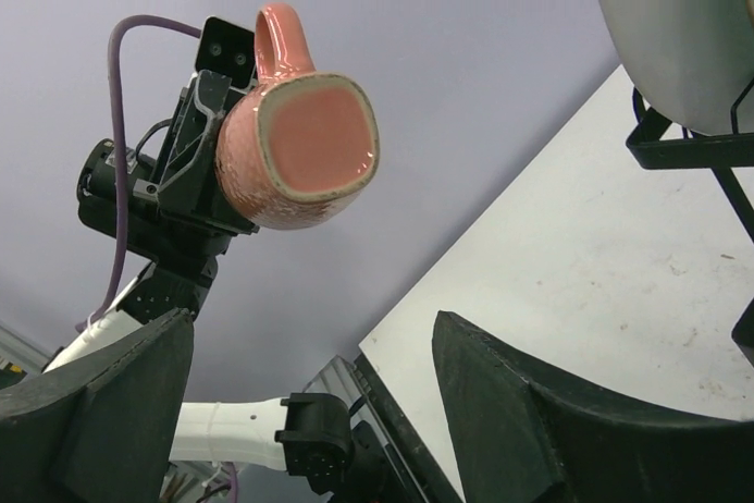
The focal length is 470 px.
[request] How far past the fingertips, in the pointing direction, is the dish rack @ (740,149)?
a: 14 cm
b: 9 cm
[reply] b
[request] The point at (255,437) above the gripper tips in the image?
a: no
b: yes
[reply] a
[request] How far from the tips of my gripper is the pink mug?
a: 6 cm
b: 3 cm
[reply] a
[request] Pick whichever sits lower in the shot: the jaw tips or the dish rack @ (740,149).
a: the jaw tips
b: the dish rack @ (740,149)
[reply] a
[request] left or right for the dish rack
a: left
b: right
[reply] b
